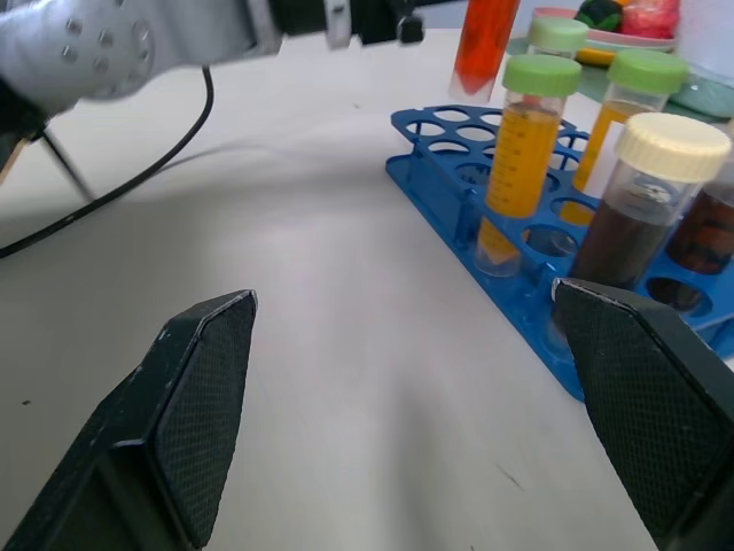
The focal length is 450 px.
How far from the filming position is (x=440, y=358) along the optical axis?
22.0cm

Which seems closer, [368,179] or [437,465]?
[437,465]

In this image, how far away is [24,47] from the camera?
0.621 feet

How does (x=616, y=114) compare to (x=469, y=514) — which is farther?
(x=616, y=114)

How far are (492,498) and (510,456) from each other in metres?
0.021

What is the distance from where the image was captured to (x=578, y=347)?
0.091m

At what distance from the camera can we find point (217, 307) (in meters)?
0.084

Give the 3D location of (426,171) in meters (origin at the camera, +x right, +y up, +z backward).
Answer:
(0.046, 0.070, -0.310)

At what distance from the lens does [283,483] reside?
16.8 cm

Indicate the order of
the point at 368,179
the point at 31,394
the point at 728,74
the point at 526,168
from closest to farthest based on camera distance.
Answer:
the point at 31,394 → the point at 526,168 → the point at 368,179 → the point at 728,74

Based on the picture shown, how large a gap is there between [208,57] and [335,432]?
0.184 metres

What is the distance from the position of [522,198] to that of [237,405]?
0.196 m

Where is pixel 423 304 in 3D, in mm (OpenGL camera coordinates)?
(36, -17, -249)

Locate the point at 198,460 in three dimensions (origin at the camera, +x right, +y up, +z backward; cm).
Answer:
(-2.4, -2.8, -6.7)

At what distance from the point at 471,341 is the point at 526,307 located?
0.035 metres

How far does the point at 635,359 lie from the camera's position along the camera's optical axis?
7.2 centimetres

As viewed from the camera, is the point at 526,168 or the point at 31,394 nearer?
the point at 31,394

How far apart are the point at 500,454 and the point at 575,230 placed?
12.4 cm

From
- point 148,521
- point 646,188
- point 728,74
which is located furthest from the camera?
point 728,74

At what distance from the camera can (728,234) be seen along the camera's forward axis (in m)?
0.203

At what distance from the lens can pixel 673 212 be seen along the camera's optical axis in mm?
162

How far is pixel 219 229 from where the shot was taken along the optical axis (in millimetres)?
288
